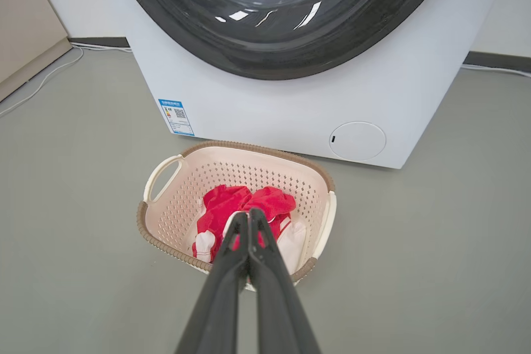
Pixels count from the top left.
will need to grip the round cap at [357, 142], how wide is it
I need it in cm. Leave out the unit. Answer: 11.3
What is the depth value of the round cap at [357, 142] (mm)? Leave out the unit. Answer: 518
